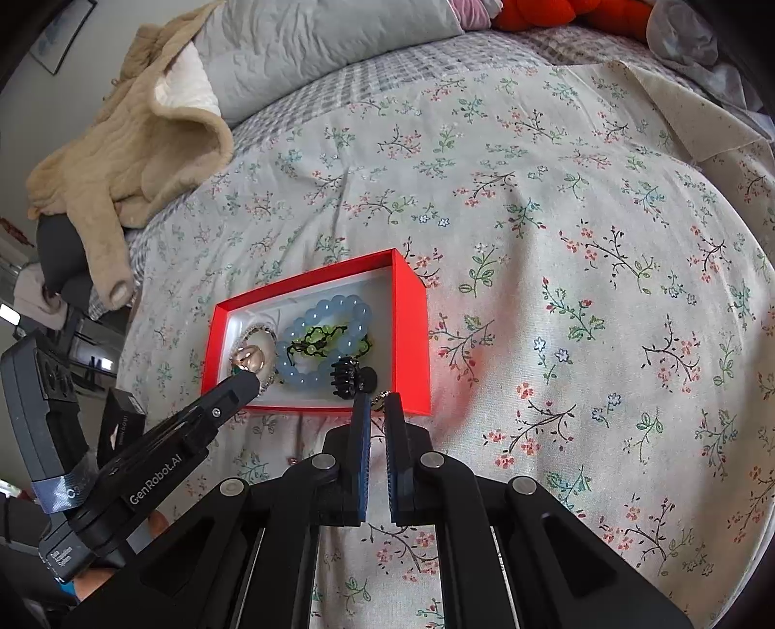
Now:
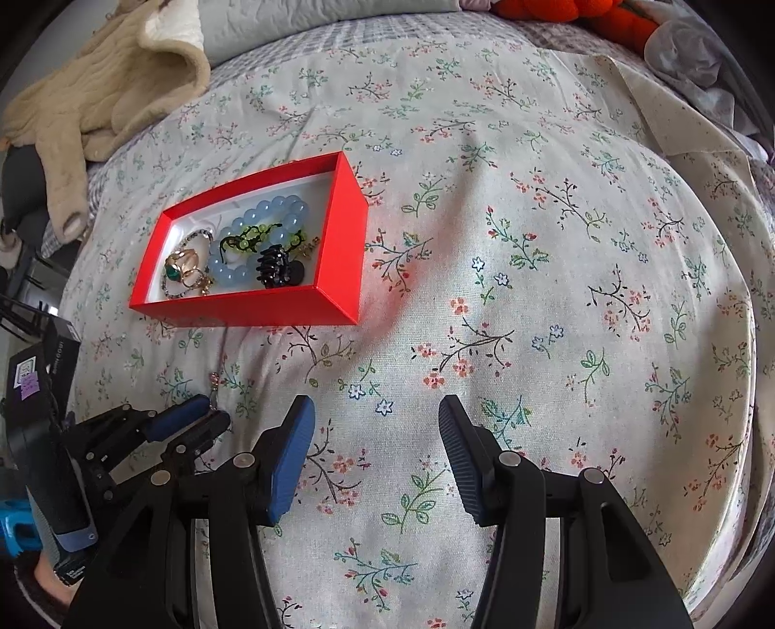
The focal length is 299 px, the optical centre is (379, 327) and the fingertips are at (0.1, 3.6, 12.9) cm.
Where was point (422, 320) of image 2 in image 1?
[491, 408]
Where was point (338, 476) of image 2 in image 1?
[421, 550]
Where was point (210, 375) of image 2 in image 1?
[288, 460]
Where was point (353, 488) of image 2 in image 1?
[435, 560]
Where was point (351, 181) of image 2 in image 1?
[408, 274]
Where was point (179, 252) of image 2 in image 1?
[243, 349]
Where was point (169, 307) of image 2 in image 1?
[245, 406]
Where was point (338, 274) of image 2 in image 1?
[410, 375]
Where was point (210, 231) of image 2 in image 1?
[271, 328]
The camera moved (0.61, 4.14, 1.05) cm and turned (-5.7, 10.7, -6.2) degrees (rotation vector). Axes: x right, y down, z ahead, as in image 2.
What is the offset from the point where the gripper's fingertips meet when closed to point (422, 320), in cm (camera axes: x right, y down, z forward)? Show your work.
Match in image 1: (491, 408)
Lens distortion: too large to triangulate
Depth ≈ 17.0 cm
Right of the camera = (x − centre x) × depth ÷ focal length = (422 − 379) × 17.0 ÷ 299 = 2.4 cm
Down from the camera = (y − centre y) × depth ÷ focal length = (320 − 327) × 17.0 ÷ 299 = -0.4 cm
From the fingertips = (right, down, depth) − fingertips = (2.4, -0.4, 17.0) − (0.1, 3.6, 12.9) = (2.3, -4.0, 4.1) cm
Between the fingers? no
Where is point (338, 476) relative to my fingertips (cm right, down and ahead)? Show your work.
Match in image 1: (421, 550)
Lens distortion: too large to triangulate
Depth ≈ 15.1 cm
Right of the camera ≈ -2.2 cm
Down from the camera ≈ 8.3 cm
From the fingertips = (right, down, depth) − fingertips = (-2.2, 8.3, 15.1) − (0.1, 3.6, 12.9) = (-2.3, 4.7, 2.2) cm
Between the fingers? no
